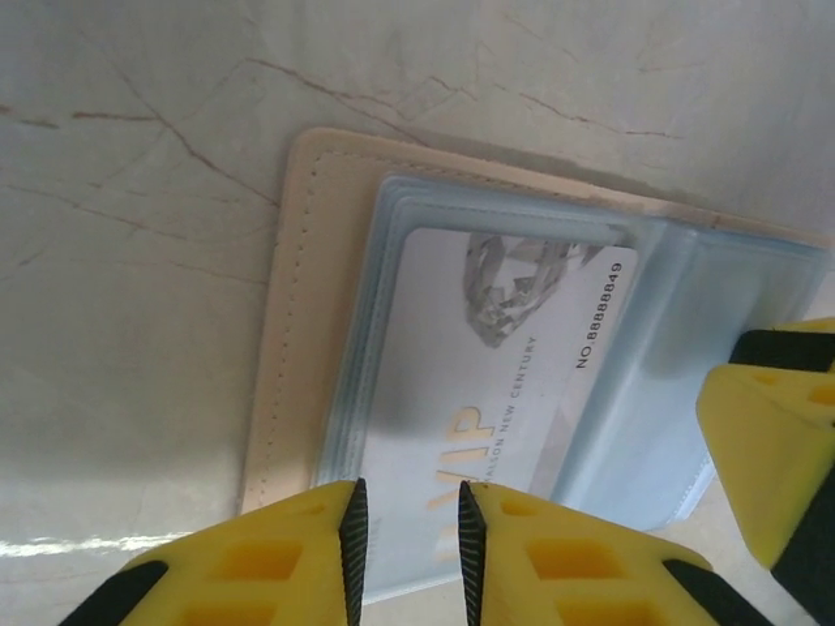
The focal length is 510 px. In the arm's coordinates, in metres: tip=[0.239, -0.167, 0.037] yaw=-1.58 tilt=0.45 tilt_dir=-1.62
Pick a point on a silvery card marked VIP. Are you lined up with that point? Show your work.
Silvery card marked VIP: pixel (509, 354)
Where the gripper would land: (384, 462)
Error right in the picture ≈ 0.028 m
Error up in the picture ≈ 0.019 m
Picture right, in the arm's axes = (cos(yaw), sin(yaw)) = (cos(-1.58), sin(-1.58)) = (-0.009, -1.000)
Picture up, in the arm's axes = (-sin(yaw), cos(yaw)) = (1.000, -0.009)
Move = error right × picture right + error up × picture up = 0.028 × (-0.009, -1.000) + 0.019 × (1.000, -0.009) = (0.019, -0.028) m
New position = tip + move = (0.239, -0.167) + (0.019, -0.028) = (0.258, -0.195) m
Length of the move = √(0.019² + (-0.028)²) = 0.034 m
Lined up (within 0.02 m)? 0.034 ≥ 0.02, so no
